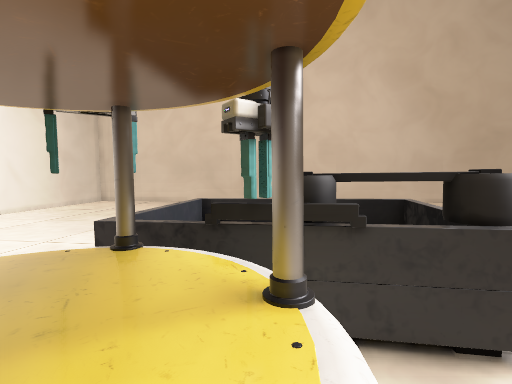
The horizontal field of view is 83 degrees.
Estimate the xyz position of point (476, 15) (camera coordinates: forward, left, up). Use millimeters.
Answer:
(2709, -2071, 1657)

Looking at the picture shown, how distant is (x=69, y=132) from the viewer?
122.30 inches

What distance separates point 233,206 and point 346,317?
281 millimetres

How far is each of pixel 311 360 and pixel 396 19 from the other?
3485 millimetres

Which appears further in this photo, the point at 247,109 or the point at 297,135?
the point at 247,109

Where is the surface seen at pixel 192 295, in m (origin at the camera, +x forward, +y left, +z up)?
(0.267, 0.059, -0.096)

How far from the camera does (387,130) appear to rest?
291.7cm

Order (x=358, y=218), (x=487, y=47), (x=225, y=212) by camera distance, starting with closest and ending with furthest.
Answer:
(x=358, y=218)
(x=225, y=212)
(x=487, y=47)

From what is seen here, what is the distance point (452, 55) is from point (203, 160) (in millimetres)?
2713

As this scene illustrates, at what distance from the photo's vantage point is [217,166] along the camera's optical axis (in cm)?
327.3

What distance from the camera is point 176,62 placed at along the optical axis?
0.27 metres

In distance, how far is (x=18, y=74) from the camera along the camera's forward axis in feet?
0.96

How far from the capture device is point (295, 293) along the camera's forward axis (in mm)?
246

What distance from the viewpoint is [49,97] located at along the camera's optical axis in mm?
379

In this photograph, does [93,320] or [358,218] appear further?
[358,218]

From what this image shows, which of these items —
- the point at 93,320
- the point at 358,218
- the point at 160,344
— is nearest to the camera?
the point at 160,344

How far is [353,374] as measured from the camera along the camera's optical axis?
0.537 feet

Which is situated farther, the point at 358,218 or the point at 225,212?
the point at 225,212

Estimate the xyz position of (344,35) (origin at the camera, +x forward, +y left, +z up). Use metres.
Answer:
(2.935, -0.900, 1.592)

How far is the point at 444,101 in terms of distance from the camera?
280.5cm

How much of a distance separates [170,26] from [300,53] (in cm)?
10.4

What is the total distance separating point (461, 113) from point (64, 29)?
11.154 feet

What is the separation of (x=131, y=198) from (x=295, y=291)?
1.009 ft
